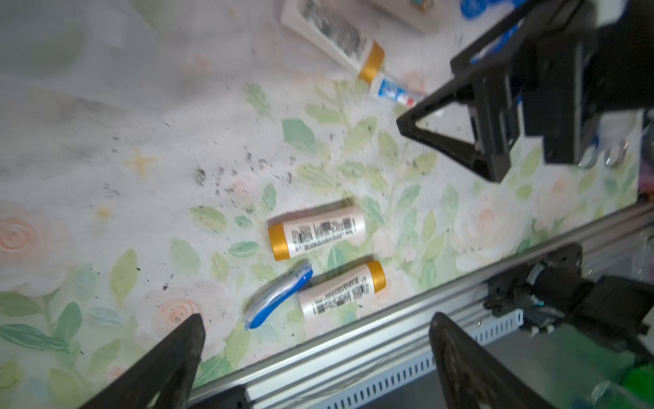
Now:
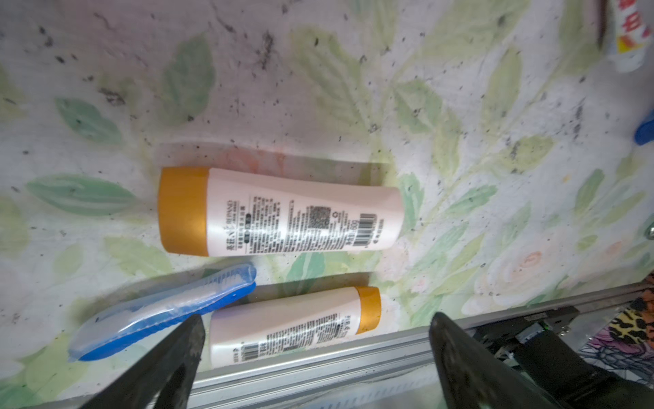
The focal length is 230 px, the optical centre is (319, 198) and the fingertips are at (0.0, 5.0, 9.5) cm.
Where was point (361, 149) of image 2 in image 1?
[336, 194]
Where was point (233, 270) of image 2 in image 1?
[301, 268]
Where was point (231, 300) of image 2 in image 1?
[304, 282]
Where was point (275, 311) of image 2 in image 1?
[325, 284]
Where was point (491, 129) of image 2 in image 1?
[393, 162]
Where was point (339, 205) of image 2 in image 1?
[332, 218]
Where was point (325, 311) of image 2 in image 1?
[351, 277]
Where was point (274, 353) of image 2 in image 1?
[333, 307]
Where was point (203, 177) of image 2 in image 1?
[281, 226]
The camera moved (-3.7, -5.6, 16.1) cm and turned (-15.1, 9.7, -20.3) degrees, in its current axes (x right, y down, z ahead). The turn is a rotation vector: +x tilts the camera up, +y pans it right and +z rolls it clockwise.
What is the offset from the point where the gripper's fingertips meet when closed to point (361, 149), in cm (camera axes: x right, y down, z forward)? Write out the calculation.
In image 1: (336, 194)
Lens distortion: small
Without the rotation = (336, 194) rotated by (15.1, -9.7, 20.3) degrees = (309, 132)
Parallax in x = 309 − 361 = -52 px
Pixels from centre = 309 − 319 = -10 px
Depth = (focal length × move right − pixels from centre × move ahead) ÷ parallax = (230 × (-3.7) − (-10) × 16.1) ÷ (-52) = (-851 − (-161)) ÷ (-52) = -690 ÷ (-52) = 13.3 cm
Right of the camera = (x − centre x) × depth ÷ focal length = (361 − 319) × 13.3 ÷ 230 = 2.4 cm
Down from the camera = (y − centre y) × depth ÷ focal length = (149 − 198) × 13.3 ÷ 230 = -2.8 cm
From the fingertips = (right, down, depth) − fingertips = (2.4, -2.8, 13.3) − (0.0, 5.0, 9.5) = (2.4, -7.8, 3.8) cm
Between the fingers? no
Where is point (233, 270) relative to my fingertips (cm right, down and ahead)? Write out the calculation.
In image 1: (301, 268)
Lens distortion: small
Without the rotation = (301, 268) rotated by (15.1, -9.7, 20.3) degrees = (250, 190)
Parallax in y = 190 − 270 = -80 px
Pixels from centre = 190 − 198 = -8 px
Depth = (focal length × move down − pixels from centre × move ahead) ÷ parallax = (230 × (-5.6) − (-8) × 16.1) ÷ (-80) = (-1288 − (-128.8)) ÷ (-80) = -1159.2 ÷ (-80) = 14.5 cm
Right of the camera ≈ -5.4 cm
Down from the camera ≈ 4.3 cm
From the fingertips = (right, down, depth) − fingertips = (-5.4, 4.3, 14.5) − (0.0, 5.0, 9.5) = (-5.4, -0.7, 5.0) cm
Between the fingers? no
